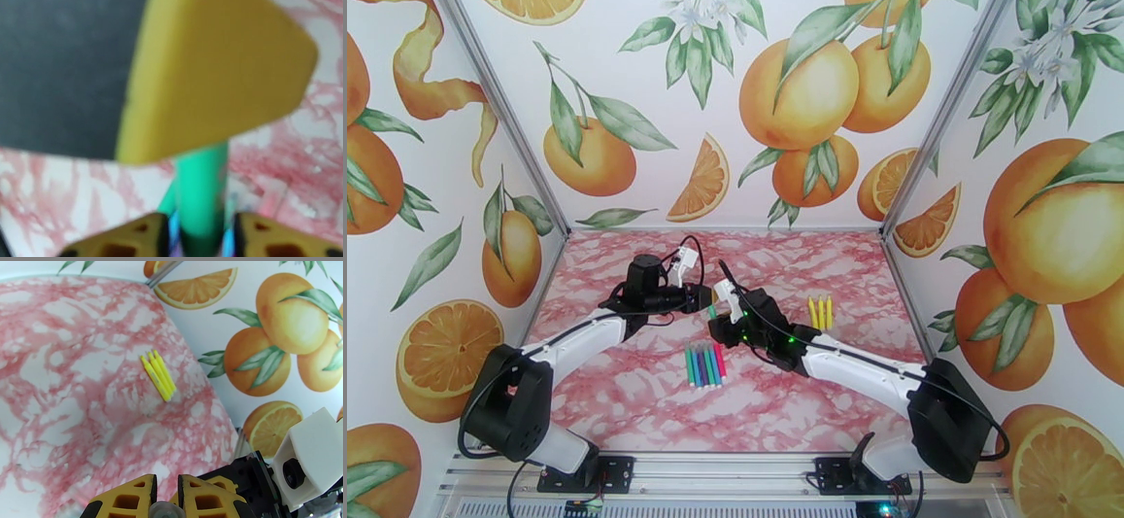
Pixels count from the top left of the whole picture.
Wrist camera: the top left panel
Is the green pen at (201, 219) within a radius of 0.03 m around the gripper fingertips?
yep
